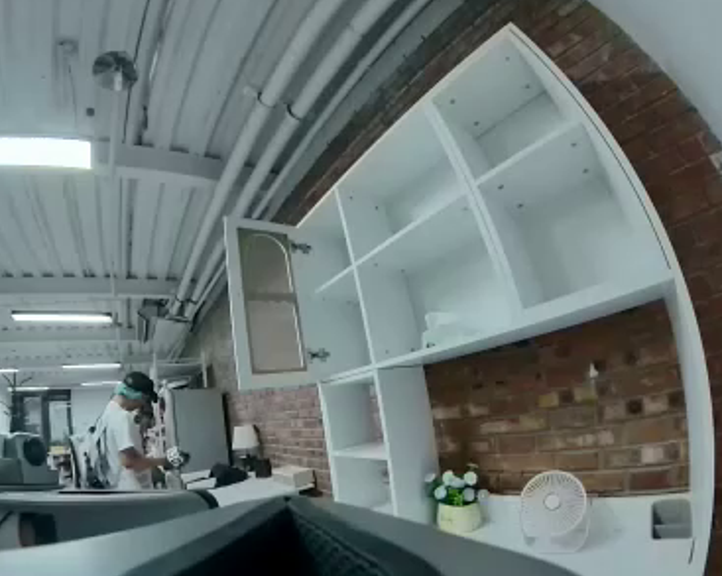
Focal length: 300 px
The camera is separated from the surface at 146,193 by 195cm.
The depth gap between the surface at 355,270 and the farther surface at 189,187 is 111cm.
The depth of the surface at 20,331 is 234cm.
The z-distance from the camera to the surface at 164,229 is 236cm.
